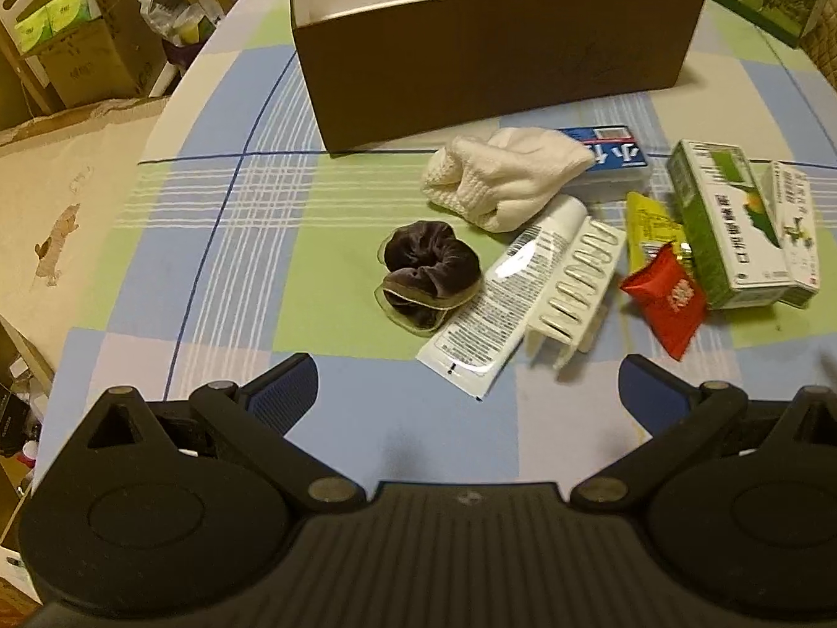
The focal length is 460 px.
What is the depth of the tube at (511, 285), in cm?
28.7
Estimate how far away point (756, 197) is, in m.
0.264
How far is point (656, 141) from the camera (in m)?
0.367
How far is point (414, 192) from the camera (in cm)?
33.4
